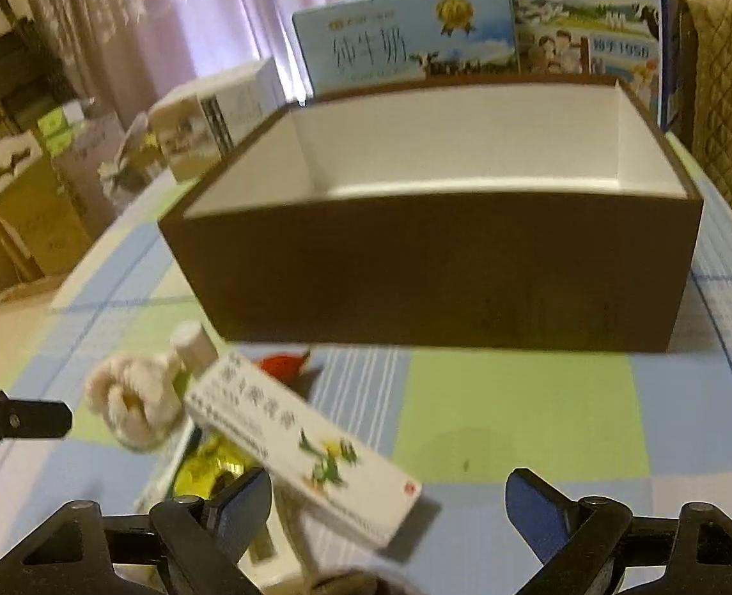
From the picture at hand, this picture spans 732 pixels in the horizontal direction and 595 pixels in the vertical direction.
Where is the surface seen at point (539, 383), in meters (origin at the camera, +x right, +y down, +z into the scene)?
(0.108, 0.052, 0.282)

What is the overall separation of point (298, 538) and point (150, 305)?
1.047 ft

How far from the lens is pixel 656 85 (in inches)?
19.05

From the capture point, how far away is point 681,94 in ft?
1.76

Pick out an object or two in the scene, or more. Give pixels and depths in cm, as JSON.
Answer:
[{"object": "long white medicine box", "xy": [303, 447], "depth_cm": 22.5}]

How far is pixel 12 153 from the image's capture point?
1.26 metres

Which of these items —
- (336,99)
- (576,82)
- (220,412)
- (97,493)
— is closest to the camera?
(220,412)

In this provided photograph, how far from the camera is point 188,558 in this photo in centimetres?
6.7

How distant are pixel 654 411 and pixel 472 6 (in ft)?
1.70

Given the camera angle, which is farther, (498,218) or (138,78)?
(138,78)

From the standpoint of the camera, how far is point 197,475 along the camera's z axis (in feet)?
0.79

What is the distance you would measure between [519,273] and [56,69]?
87.28 inches

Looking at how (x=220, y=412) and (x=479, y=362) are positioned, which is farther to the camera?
(x=479, y=362)

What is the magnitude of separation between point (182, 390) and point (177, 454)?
0.267 ft

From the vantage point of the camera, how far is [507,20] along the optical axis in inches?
20.62

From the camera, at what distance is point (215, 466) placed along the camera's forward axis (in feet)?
0.79

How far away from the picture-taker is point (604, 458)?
230 millimetres

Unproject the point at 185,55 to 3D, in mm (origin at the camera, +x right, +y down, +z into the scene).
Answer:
(-661, -907, 1522)
